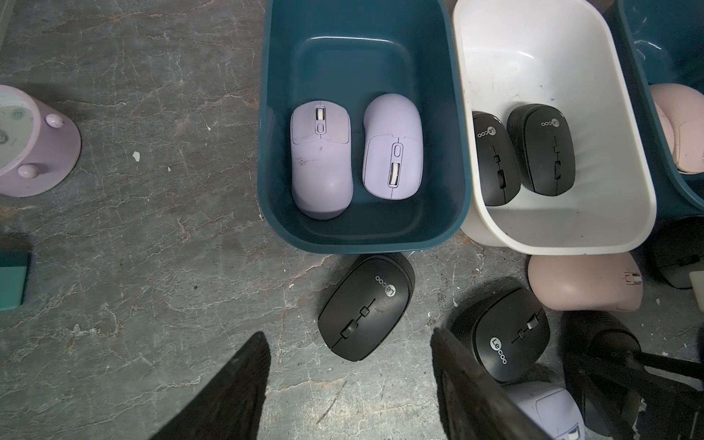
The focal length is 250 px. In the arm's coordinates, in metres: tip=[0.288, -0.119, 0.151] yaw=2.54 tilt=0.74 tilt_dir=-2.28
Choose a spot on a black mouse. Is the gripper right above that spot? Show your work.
Black mouse: at (367, 303)
Going straight down, the gripper lands at: (338, 313)
Error right in the picture ≈ 0.024 m
Error up in the picture ≈ 0.008 m
Picture right, in the arm's axes = (cos(yaw), sin(yaw)) = (cos(2.54), sin(2.54)) = (-0.824, 0.566)
Picture up, in the arm's axes = (-sin(yaw), cos(yaw)) = (-0.566, -0.824)
Move = error right × picture right + error up × picture up = 0.024 × (-0.824, 0.566) + 0.008 × (-0.566, -0.824) = (-0.024, 0.007) m
Goal = tip + move = (0.288, -0.119) + (-0.024, 0.007) = (0.264, -0.112) m
Length of the move = √((-0.024)² + 0.007²) = 0.025 m
Lined up (within 0.02 m)? 0.025 ≥ 0.02, so no
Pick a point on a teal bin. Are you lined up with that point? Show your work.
Teal bin: at (345, 52)
Going straight down, the gripper lands at: (338, 313)
Error right in the picture ≈ 0.007 m
Error up in the picture ≈ 0.261 m
Picture right, in the arm's axes = (cos(yaw), sin(yaw)) = (cos(2.54), sin(2.54)) = (-0.824, 0.566)
Picture up, in the arm's axes = (-sin(yaw), cos(yaw)) = (-0.566, -0.824)
Move = error right × picture right + error up × picture up = 0.007 × (-0.824, 0.566) + 0.261 × (-0.566, -0.824) = (-0.153, -0.211) m
Goal = tip + move = (0.288, -0.119) + (-0.153, -0.211) = (0.135, -0.330) m
Length of the move = √((-0.153)² + (-0.211)²) = 0.261 m
Lined up (within 0.02 m)? 0.261 ≥ 0.02, so no
